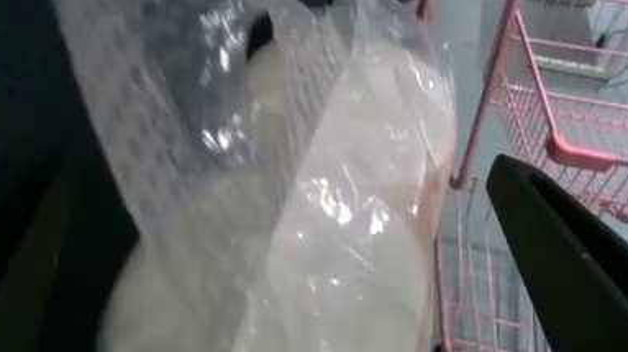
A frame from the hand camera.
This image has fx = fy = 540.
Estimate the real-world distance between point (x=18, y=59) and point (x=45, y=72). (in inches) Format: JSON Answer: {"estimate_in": 1.3}
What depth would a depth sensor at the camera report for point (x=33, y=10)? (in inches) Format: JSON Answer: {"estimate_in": 16.0}
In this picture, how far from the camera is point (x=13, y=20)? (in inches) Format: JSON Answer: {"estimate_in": 15.3}
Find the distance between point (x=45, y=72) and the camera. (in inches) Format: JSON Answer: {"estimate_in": 17.0}
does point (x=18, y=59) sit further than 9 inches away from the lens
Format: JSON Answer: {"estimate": true}
